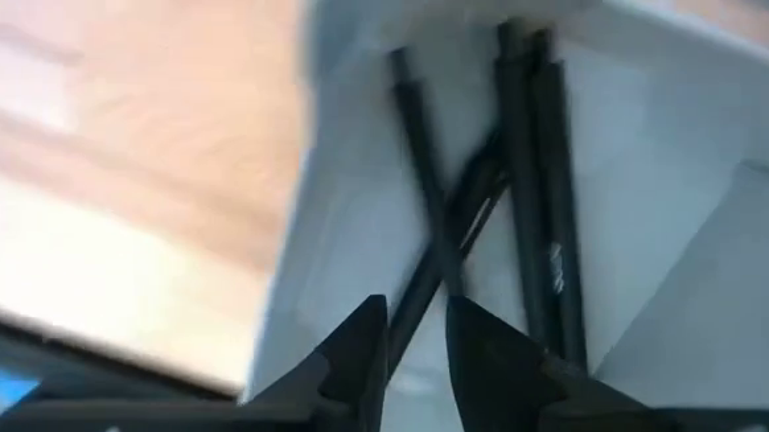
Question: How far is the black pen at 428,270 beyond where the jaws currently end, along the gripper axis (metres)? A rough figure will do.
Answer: That'd be 0.04 metres.

